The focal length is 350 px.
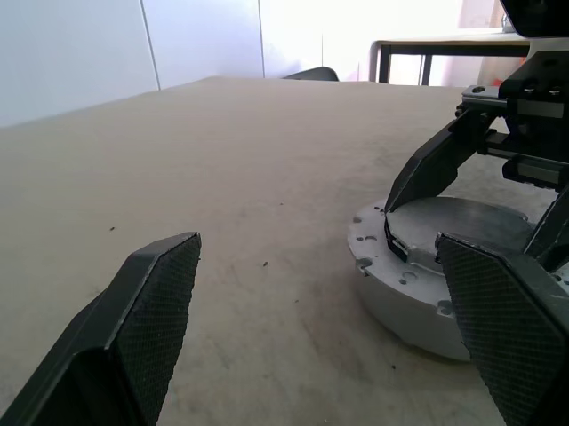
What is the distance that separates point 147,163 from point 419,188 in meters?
0.262

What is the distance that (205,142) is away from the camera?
38.8cm

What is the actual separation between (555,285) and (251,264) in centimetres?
14.4

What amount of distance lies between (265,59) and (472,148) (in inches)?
35.64

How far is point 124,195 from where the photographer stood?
27.7 centimetres

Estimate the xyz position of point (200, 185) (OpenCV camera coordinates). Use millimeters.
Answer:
(-68, -26, 285)

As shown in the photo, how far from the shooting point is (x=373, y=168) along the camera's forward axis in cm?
30.2

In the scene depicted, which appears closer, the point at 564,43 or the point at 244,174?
the point at 564,43

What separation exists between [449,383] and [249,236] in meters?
0.131

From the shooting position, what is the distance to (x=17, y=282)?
0.186m

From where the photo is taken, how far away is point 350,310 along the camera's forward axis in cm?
15.8

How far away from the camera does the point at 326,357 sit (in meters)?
0.137

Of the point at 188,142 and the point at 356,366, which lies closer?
the point at 356,366

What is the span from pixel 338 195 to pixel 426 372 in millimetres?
151

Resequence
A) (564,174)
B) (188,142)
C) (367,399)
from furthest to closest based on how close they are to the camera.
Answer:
(188,142) > (564,174) > (367,399)

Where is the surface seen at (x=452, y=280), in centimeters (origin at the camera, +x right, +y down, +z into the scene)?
(4.6, 1.7, 9.5)

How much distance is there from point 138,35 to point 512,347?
2.575ft

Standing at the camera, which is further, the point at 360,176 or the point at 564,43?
the point at 360,176

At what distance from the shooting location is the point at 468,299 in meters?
0.086

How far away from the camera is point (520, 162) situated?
0.174 metres

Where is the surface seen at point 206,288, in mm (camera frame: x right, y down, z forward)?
(-39, 36, 176)

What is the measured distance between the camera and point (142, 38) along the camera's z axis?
67.8 cm

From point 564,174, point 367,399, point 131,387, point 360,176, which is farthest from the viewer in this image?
point 360,176
